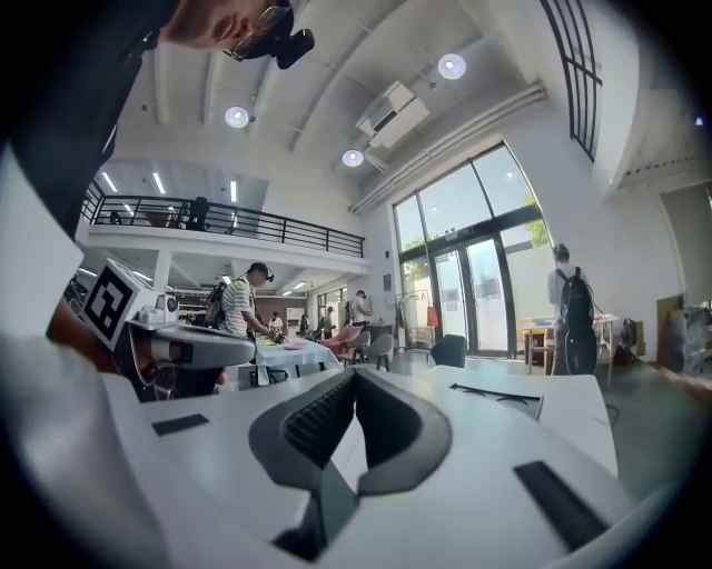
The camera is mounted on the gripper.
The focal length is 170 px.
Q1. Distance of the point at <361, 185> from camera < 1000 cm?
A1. Yes.

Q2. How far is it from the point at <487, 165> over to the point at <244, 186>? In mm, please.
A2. It's about 7107 mm.

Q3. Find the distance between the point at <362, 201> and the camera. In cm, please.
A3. Looks like 507.2 cm.

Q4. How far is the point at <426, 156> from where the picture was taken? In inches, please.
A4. I'd estimate 135.2 in.

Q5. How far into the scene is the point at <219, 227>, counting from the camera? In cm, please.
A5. Its depth is about 346.1 cm.

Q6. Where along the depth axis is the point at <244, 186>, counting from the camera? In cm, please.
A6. Looks like 453.8 cm.

